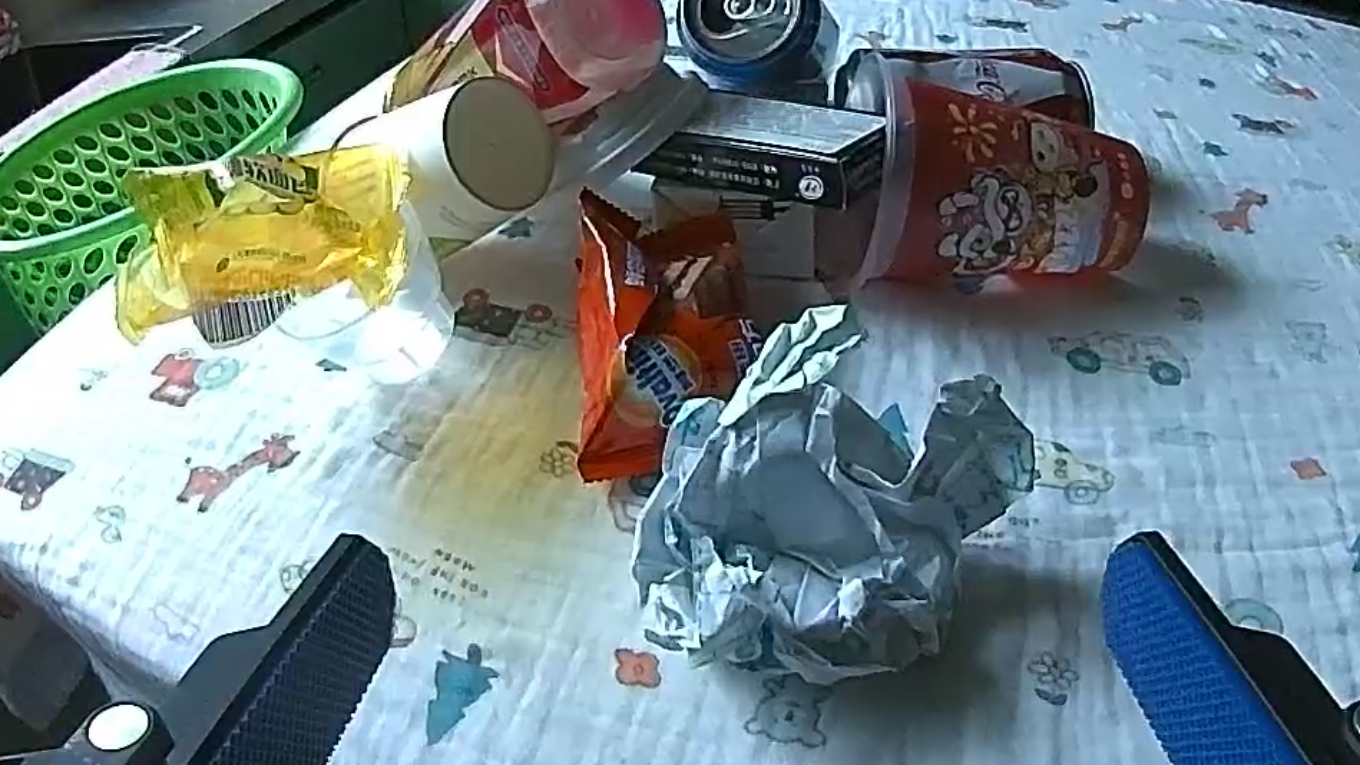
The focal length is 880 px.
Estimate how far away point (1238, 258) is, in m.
0.36
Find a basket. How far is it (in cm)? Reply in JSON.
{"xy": [45, 215], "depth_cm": 52.1}
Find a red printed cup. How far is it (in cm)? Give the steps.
Location: (993, 189)
Edges: (1001, 273), (1023, 108)
Span in pixels = √((1023 − 1001)² + (273 − 108)²) = 166 px
Real span ≈ 6.3 cm
Distance from the camera = focal length × real span / span in pixels = 880 × 6.3 / 166 = 33.4 cm
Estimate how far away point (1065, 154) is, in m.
0.31
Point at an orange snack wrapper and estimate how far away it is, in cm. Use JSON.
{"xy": [651, 344], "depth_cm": 27.5}
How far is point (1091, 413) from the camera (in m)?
0.29
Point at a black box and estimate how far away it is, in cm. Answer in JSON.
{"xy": [745, 143], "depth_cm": 31.0}
